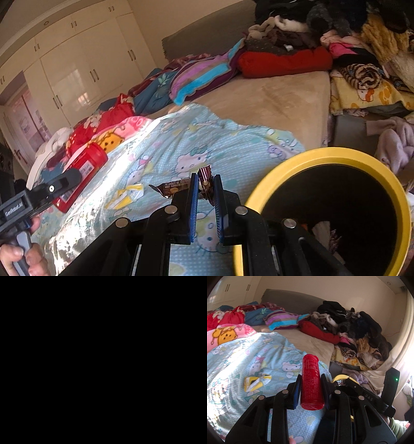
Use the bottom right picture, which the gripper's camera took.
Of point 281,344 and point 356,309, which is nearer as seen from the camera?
point 281,344

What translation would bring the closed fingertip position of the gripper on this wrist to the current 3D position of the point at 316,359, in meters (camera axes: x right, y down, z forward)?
(0.011, -0.033, 0.008)

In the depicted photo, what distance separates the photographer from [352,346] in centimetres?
89.6

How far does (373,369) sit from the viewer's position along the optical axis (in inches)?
31.70

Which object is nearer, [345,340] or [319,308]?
[345,340]

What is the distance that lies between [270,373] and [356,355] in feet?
3.269

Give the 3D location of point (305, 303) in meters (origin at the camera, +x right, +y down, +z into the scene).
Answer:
(-0.088, -1.075, 1.289)

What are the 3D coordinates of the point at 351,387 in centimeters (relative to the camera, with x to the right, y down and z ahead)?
(10.9, 7.7, 18.2)

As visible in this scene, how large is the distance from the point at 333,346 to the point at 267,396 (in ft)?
2.963

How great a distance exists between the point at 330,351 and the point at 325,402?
2.293 feet

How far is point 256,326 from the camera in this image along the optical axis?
62.0cm

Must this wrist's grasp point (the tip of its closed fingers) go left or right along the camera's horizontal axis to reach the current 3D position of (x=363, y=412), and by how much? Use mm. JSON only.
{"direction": "right", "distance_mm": 44}

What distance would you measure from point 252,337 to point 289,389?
489 mm

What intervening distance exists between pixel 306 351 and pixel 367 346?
2.435 feet

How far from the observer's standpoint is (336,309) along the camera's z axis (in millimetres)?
966

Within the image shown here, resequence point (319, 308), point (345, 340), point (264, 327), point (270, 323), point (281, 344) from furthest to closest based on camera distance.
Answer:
1. point (319, 308)
2. point (345, 340)
3. point (264, 327)
4. point (270, 323)
5. point (281, 344)

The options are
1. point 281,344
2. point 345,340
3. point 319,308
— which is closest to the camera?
point 281,344

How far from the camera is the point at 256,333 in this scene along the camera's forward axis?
0.437 meters

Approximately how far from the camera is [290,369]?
0.352 meters

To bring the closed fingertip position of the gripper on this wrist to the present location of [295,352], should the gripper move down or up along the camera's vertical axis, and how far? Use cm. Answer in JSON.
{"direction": "up", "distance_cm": 6.8}

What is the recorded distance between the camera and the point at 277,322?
62.3 centimetres

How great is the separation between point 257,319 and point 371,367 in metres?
1.452

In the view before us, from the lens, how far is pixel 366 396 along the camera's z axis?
4.86 inches

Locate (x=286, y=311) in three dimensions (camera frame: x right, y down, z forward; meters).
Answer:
(-0.477, -0.950, 1.366)

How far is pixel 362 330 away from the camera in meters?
0.787

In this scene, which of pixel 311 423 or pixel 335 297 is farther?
pixel 335 297

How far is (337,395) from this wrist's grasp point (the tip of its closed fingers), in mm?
66
